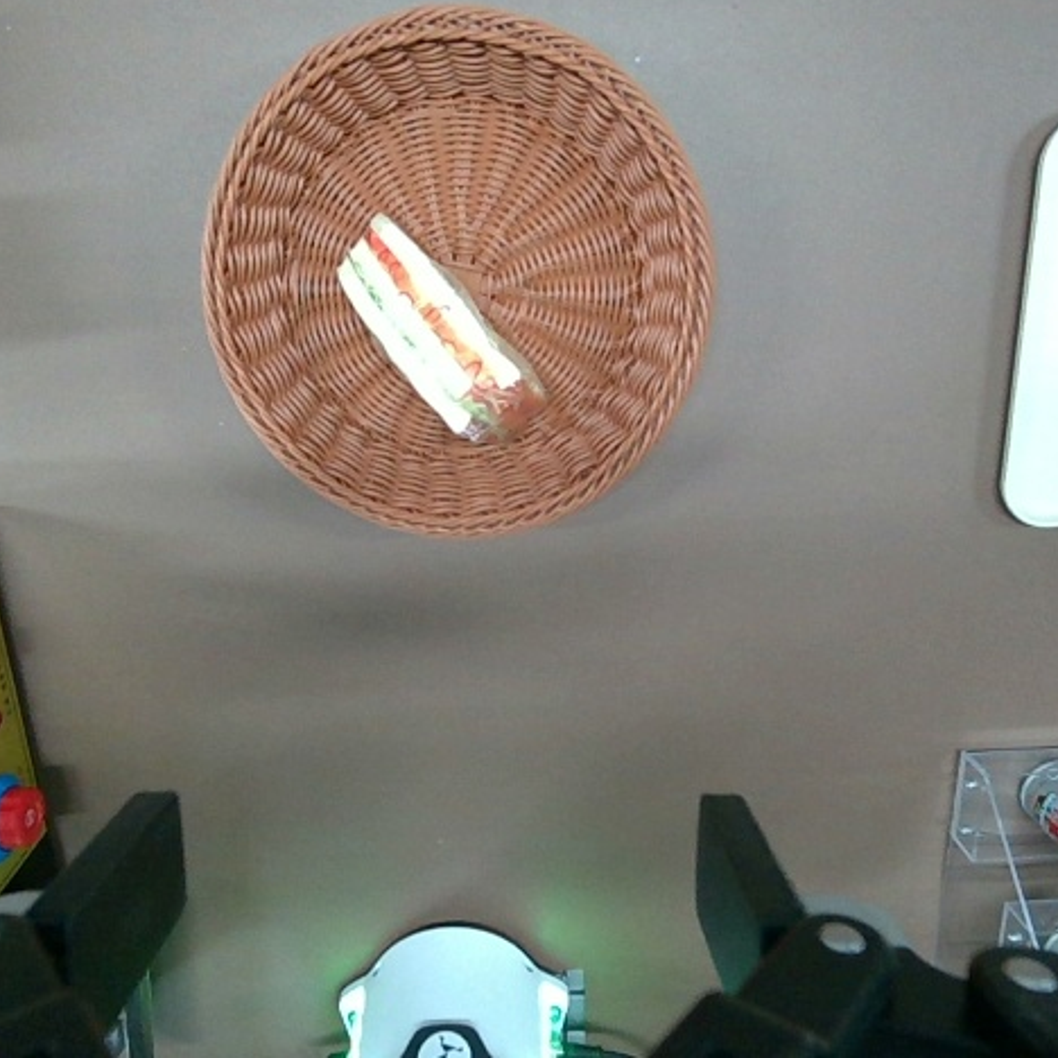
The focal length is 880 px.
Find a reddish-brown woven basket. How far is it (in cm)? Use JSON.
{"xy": [473, 125], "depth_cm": 51.3}
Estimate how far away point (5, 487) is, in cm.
58.7
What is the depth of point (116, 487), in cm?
58.9
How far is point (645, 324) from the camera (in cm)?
53.9
